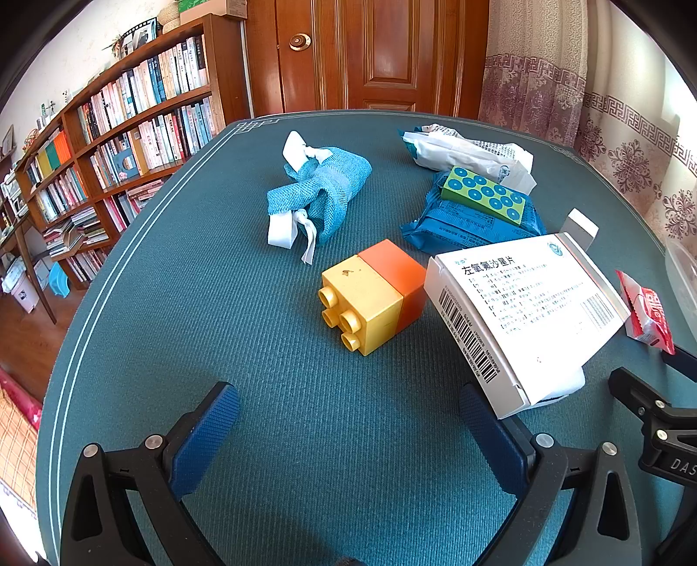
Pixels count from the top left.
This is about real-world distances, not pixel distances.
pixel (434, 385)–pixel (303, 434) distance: 6.2 centimeters.
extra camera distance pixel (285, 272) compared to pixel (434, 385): 4.3 centimeters.
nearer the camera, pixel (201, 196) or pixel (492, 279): Pixel (492, 279).
